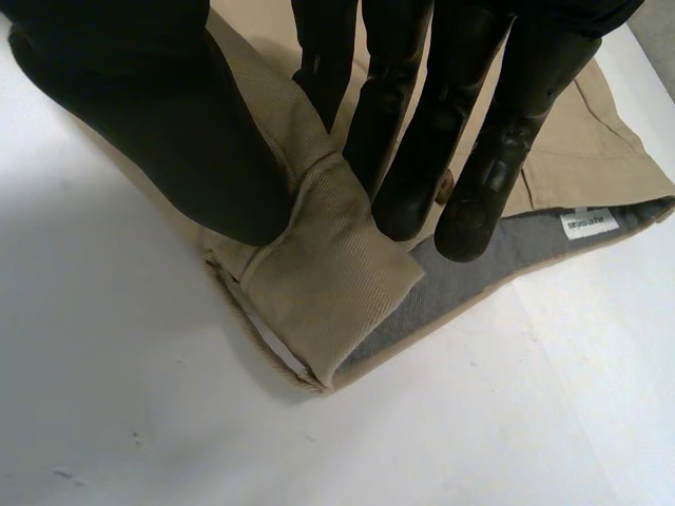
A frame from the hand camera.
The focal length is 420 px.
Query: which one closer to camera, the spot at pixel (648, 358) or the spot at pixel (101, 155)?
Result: It's the spot at pixel (101, 155).
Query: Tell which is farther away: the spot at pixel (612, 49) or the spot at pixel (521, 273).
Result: The spot at pixel (612, 49) is the farther one.
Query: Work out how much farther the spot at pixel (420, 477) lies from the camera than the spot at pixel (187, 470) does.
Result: Approximately 0.031m.
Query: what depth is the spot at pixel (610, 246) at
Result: It's roughly 0.290m from the lens.
